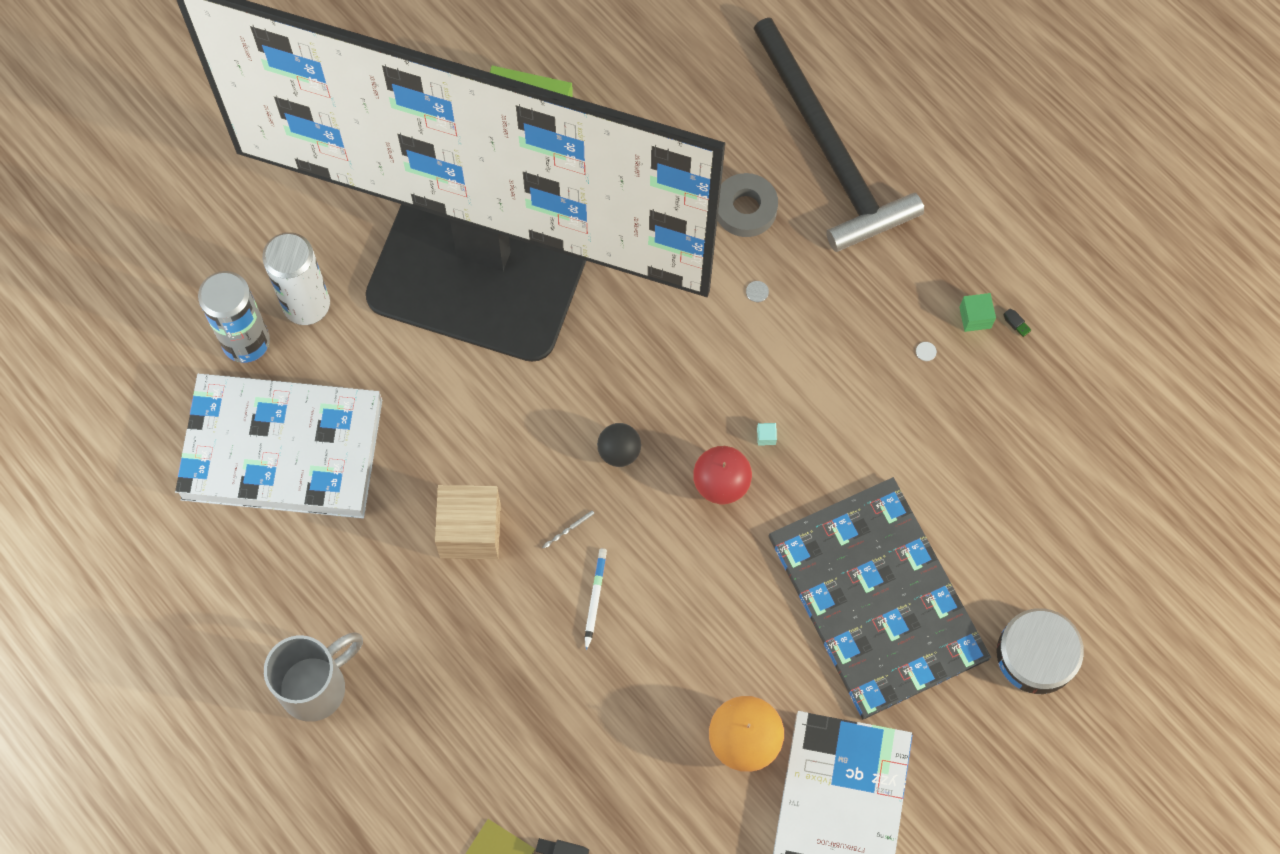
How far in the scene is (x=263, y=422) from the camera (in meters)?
2.088

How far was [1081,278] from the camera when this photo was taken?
2.186 m

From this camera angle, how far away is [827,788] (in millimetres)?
1969

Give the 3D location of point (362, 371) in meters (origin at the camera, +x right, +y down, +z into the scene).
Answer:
(-0.305, -0.061, 2.140)

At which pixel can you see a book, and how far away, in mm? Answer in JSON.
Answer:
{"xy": [279, 446], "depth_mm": 2079}

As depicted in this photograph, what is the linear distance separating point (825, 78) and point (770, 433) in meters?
0.453

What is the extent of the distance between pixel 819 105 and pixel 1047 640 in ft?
2.178

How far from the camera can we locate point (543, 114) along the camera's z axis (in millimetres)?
1774

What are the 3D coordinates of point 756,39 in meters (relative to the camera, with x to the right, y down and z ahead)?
(0.137, -0.454, 2.286)

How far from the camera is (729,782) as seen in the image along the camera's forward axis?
1.991m

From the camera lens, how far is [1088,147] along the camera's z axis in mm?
2242

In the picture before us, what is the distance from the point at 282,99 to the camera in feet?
6.309

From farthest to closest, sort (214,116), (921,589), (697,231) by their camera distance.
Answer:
(214,116)
(921,589)
(697,231)

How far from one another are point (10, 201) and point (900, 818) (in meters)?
1.196

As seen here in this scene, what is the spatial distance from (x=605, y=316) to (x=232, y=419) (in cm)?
42.1

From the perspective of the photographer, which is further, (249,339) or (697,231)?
(249,339)

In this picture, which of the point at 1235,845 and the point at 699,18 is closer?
the point at 1235,845

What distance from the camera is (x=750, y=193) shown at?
2.208m
